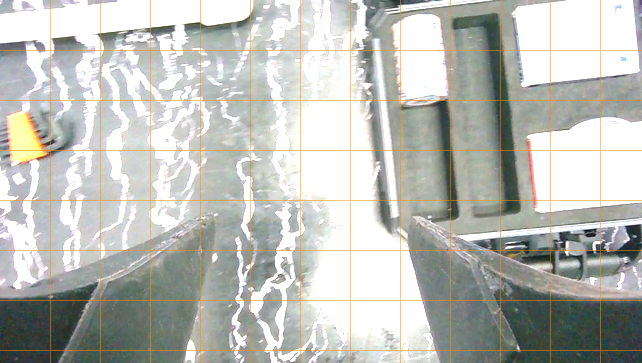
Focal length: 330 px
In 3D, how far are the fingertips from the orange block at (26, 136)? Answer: Approximately 0.362 metres
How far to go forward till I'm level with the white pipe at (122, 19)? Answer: Approximately 0.260 metres
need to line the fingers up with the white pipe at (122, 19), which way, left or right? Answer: Left
